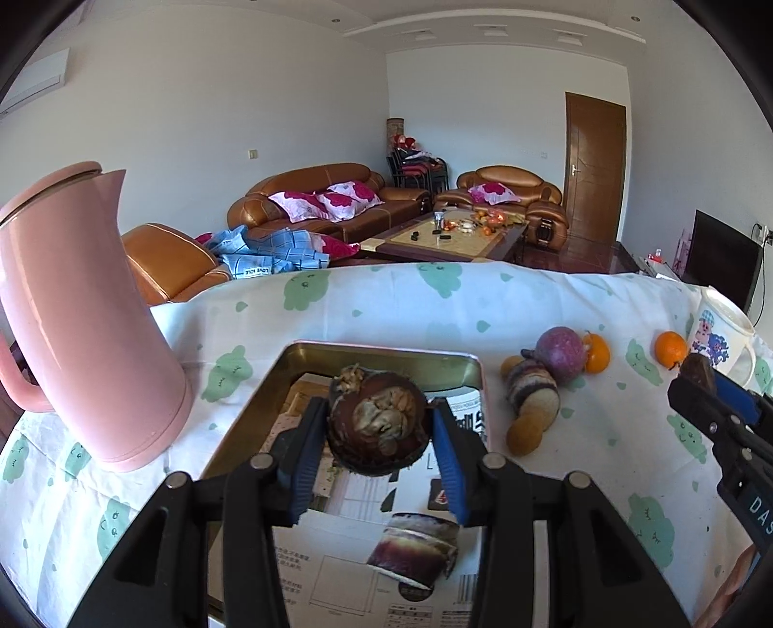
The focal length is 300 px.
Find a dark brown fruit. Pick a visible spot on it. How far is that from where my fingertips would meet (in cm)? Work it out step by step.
Where the fingertips would meet: at (377, 407), depth ≈ 13.1 cm
Dark brown fruit: at (379, 428), depth ≈ 9.9 cm
Ahead = object depth - fingertip depth = 9.9 - 13.1 = -3.2 cm
Right of the fingertips ≈ 0.1 cm
Down from the fingertips ≈ -0.1 cm
Distance = √(ahead² + right² + down²) = √((-3.2)² + 0.1² + (-0.1)²) = 3.2 cm
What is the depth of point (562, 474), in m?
0.16
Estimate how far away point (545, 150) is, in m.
2.95
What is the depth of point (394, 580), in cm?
11.7
